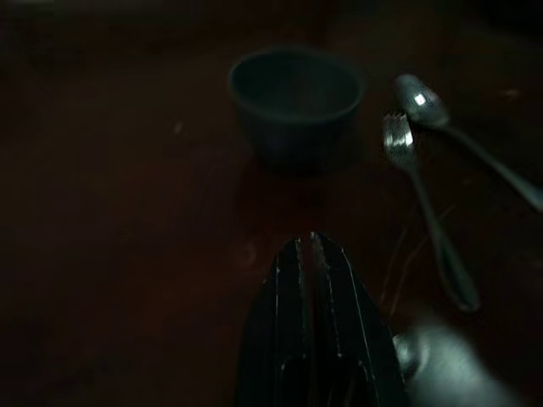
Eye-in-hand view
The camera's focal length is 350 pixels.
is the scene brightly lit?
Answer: no, it's very dark.
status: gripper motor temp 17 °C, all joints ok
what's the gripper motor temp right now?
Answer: 17 °c
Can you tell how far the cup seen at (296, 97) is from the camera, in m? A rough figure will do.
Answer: around 0.31 metres
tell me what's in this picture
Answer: a dimly lit dark reddish-brown surface with a dark cup, a fork and a spoon on it, and the black gripper poking in from the bottom.
